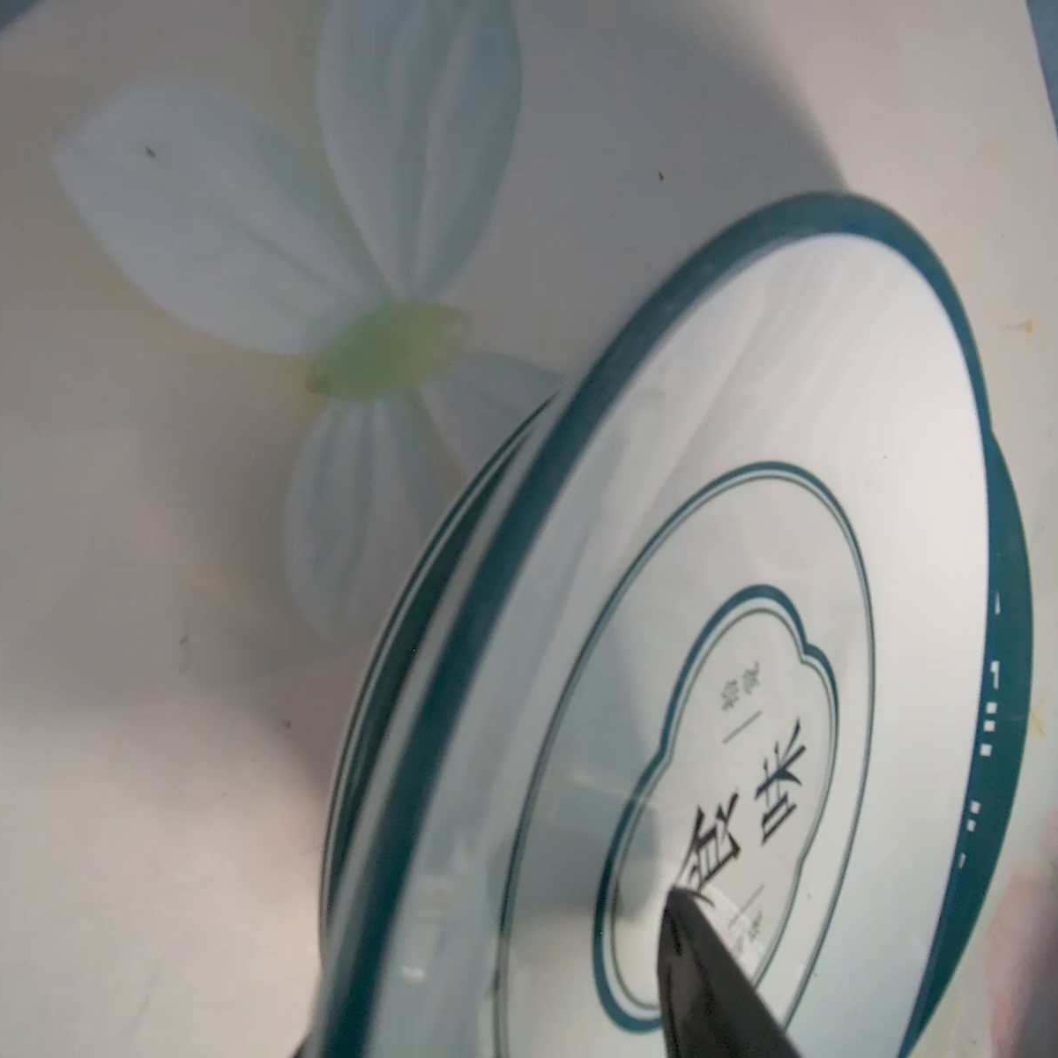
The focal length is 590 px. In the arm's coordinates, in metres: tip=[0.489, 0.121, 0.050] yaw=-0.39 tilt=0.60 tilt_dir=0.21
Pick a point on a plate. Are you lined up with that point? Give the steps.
Plate: pixel (715, 692)
Where the gripper would land if lowered vertically: (445, 813)
Offset right in the picture: about 0.048 m
Offset up in the picture: about 0.024 m
Picture right, in the arm's axes = (cos(yaw), sin(yaw)) = (cos(-0.39), sin(-0.39)) = (0.925, -0.380)
Picture up, in the arm's axes = (-sin(yaw), cos(yaw)) = (0.380, 0.925)
Move = offset right * picture right + offset up * picture up = 0.048 * (0.925, -0.380) + 0.024 * (0.380, 0.925) = (0.054, 0.004) m
Target = tip + move = (0.489, 0.121) + (0.054, 0.004) = (0.543, 0.125) m
Length of the move = sqrt(0.054^2 + 0.004^2) = 0.054 m
Lined up (within 0.02 m)? 0.054 >= 0.02, so no
